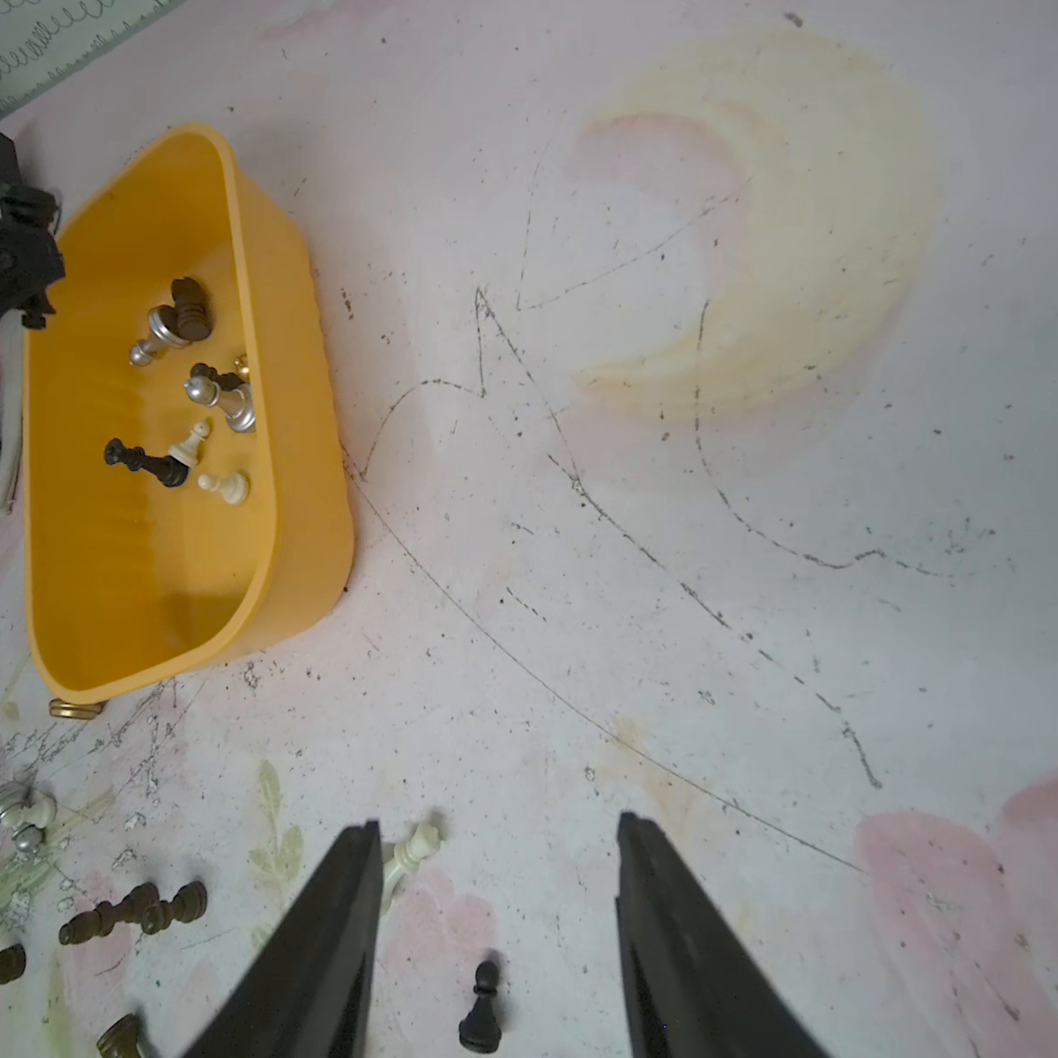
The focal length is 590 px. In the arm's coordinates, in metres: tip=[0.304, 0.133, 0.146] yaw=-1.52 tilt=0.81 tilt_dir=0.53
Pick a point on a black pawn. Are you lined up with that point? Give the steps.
Black pawn: pixel (472, 1026)
Going straight down, the gripper lands at: (653, 754)
Gap right in the image ≈ -0.068 m
Gap up in the image ≈ -0.092 m
Image right, in the arm's axes = (cos(yaw), sin(yaw)) = (cos(-1.52), sin(-1.52)) = (0.051, -0.999)
Image up, in the arm's axes = (-sin(yaw), cos(yaw)) = (0.999, 0.051)
Move = gap right × image right + gap up × image up = -0.068 × (0.051, -0.999) + (-0.092) × (0.999, 0.051) = (-0.095, 0.063) m
Goal = tip + move = (0.304, 0.133) + (-0.095, 0.063) = (0.209, 0.196) m
Length of the move = √((-0.095)² + 0.063²) = 0.114 m
Lined up (within 0.02 m)? 0.114 ≥ 0.02, so no
